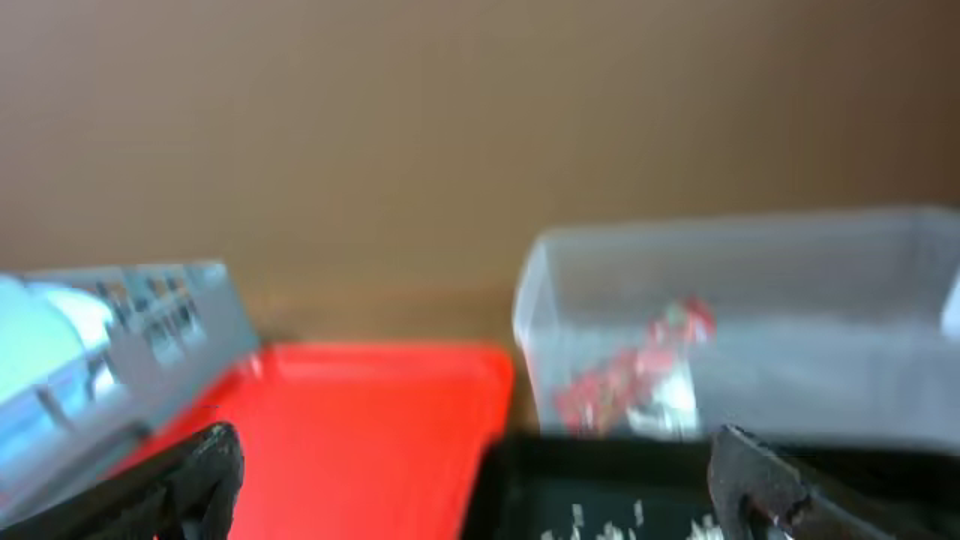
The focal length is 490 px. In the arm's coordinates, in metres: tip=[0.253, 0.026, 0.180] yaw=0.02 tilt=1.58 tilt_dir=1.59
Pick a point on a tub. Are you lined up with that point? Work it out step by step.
Tub: at (750, 300)
Spot straight below the gripper: below the image
Gap right in the image ≈ 0.219 m
Gap up in the image ≈ 0.313 m
Image right, in the arm's axes = (cos(yaw), sin(yaw)) = (cos(0.02), sin(0.02)) = (1.000, 0.020)
Image up, in the arm's axes = (-sin(yaw), cos(yaw)) = (-0.020, 1.000)
Move = gap right × image right + gap up × image up = 0.219 × (1.000, 0.020) + 0.313 × (-0.020, 1.000) = (0.213, 0.317) m
New position = tip + move = (0.253, 0.026) + (0.213, 0.317) = (0.466, 0.343) m
Length of the move = √(0.213² + 0.317²) = 0.382 m
Lined up (within 0.02 m)? 0.382 ≥ 0.02, so no
